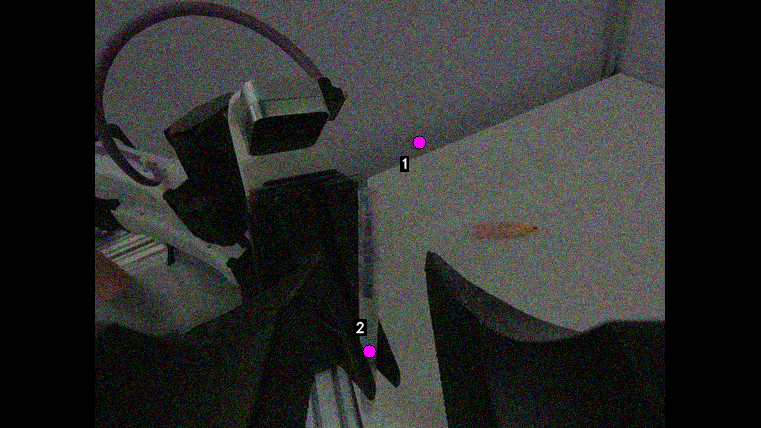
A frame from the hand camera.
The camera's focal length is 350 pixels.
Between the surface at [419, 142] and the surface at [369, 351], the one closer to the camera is the surface at [369, 351].
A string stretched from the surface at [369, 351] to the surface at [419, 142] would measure 0.619m.
